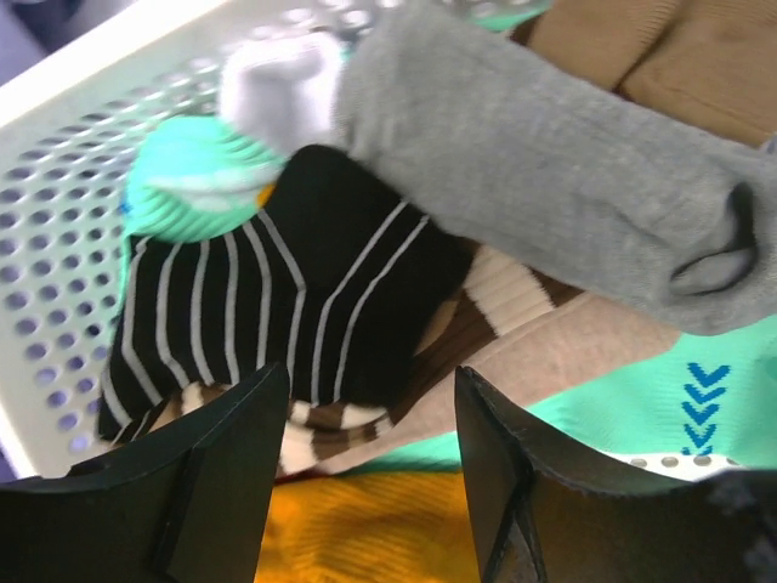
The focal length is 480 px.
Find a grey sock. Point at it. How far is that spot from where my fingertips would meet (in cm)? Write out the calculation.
Where the fingertips would meet: at (370, 373), depth: about 14.8 cm
Grey sock: at (646, 211), depth: about 13.1 cm
Forward = object depth - fingertip depth = 13.1 - 14.8 = -1.7 cm
Right of the fingertips: about 7.8 cm
Down from the fingertips: about -4.8 cm
Distance = sqrt(forward^2 + right^2 + down^2) = sqrt((-1.7)^2 + 7.8^2 + (-4.8)^2) = 9.3 cm
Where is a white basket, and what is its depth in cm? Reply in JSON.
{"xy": [77, 115], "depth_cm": 15.1}
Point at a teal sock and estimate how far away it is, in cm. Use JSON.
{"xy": [699, 400], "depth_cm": 18.0}
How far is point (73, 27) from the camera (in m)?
0.226
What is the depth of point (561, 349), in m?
0.176
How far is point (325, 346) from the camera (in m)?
0.168
